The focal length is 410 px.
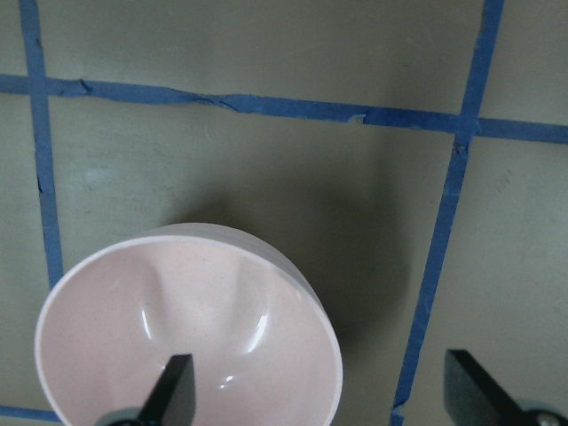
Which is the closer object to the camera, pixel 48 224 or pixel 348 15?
pixel 348 15

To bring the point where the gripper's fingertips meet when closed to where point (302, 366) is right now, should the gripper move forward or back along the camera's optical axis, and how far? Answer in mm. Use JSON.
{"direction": "forward", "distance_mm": 75}

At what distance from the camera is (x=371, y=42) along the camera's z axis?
8.21 inches

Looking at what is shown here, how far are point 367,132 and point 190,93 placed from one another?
0.322 feet

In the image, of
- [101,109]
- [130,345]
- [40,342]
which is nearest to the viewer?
[40,342]

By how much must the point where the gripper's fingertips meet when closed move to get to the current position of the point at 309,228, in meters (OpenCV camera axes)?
(0.001, -0.049, 0.084)

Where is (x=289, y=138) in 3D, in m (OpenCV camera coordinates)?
(0.000, -0.039, 0.226)

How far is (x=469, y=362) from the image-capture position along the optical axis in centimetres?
13.4

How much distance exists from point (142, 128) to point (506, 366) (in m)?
0.273

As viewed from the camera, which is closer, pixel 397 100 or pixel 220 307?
pixel 397 100

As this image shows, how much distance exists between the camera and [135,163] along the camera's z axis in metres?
0.235

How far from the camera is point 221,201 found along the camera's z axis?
9.47 inches

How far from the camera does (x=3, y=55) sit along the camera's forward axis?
218 mm

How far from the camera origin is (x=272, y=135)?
0.742 feet

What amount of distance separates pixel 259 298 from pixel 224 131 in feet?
0.341

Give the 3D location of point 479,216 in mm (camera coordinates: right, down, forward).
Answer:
(110, 4, 237)

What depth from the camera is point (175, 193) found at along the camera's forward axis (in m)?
0.240

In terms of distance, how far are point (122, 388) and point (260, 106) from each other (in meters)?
0.182

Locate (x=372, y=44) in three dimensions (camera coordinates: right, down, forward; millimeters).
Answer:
(42, -84, 209)

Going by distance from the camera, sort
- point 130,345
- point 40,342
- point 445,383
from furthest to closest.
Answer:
point 130,345 > point 40,342 > point 445,383

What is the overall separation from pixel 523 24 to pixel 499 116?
0.046 meters

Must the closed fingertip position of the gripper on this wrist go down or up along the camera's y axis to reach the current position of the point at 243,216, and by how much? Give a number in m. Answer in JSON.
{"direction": "up", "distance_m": 0.056}

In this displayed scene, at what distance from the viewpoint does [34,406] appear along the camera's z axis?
0.989 feet

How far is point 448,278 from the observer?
0.823ft

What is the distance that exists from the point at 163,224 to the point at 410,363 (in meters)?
0.184

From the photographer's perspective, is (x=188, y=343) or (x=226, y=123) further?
(x=188, y=343)

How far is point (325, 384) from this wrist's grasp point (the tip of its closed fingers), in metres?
0.057
